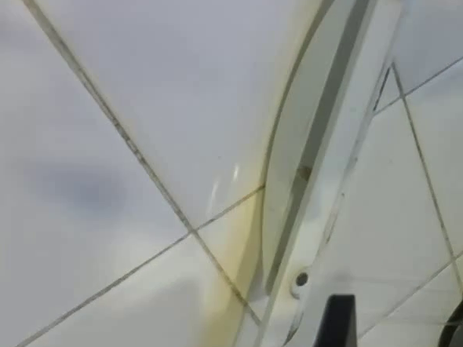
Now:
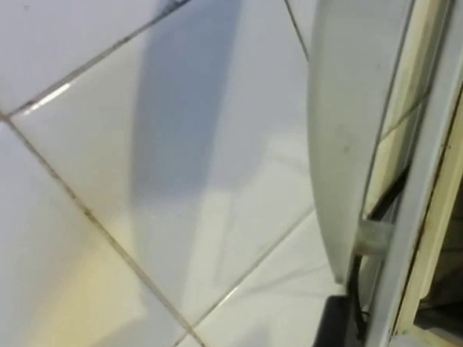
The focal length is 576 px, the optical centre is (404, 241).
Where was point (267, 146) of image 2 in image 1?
[380, 243]
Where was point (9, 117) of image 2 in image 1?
[197, 230]
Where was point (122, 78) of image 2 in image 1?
[276, 199]
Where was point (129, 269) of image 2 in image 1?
hidden
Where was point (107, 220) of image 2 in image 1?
[250, 300]
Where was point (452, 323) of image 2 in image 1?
out of view
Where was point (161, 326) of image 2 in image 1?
out of view
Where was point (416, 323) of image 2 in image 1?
out of view
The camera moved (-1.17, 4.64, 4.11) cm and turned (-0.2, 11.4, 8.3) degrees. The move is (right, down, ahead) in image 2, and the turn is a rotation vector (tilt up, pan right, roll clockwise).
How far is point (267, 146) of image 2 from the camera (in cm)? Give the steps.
Match in image 1: (380, 243)
Lens distortion: small
With the camera's turn undone = (380, 243) rotated by (0.2, -11.4, -8.3) degrees = (264, 253)
Disparity in y = 253 - 146 = 107 px
Pixels from centre = 253 - 241 = 12 px
Depth = (focal length × move down - pixels from centre × move ahead) / disparity = (576 × 4.64 - 12 × 4.11) / 107 = (2672.64 - 49.32) / 107 = 2623.32 / 107 = 24.5 cm
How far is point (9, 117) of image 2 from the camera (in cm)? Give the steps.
Match in image 1: (197, 230)
Lens distortion: small
With the camera's turn undone = (197, 230) rotated by (0.2, -11.4, -8.3) degrees = (57, 269)
Disparity in y = 269 - 117 = 152 px
Pixels from centre = 269 - 241 = 28 px
Depth = (focal length × move down - pixels from centre × move ahead) / disparity = (576 × 4.64 - 28 × 4.11) / 152 = (2672.64 - 115.08) / 152 = 2557.56 / 152 = 16.8 cm
